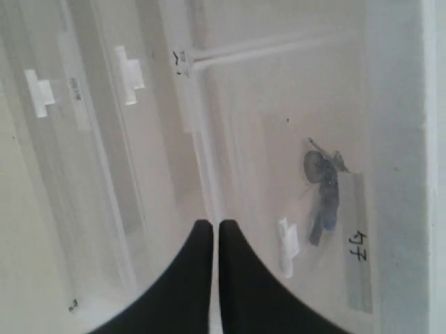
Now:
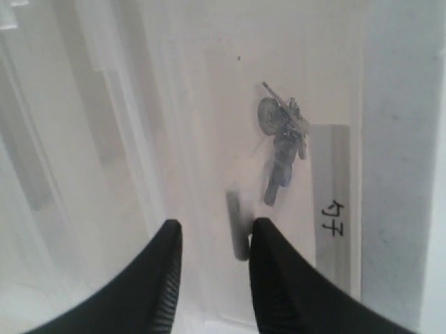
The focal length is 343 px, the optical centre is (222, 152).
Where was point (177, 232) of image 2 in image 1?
on the gripper
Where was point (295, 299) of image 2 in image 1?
on the gripper
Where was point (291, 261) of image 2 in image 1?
on the gripper
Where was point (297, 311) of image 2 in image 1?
on the gripper
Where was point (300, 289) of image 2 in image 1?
on the gripper
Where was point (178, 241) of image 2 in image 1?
on the gripper
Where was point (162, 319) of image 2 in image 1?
on the gripper
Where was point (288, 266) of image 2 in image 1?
on the gripper
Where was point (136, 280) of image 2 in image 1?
on the gripper
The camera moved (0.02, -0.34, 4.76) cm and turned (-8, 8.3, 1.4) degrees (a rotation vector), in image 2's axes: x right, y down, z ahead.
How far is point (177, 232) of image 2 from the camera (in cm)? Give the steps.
Match in image 1: it moves with the camera, so can't triangulate
Estimated depth ≈ 10.6 cm
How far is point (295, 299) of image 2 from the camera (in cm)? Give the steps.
Match in image 1: it moves with the camera, so can't triangulate
Estimated depth ≈ 7.2 cm
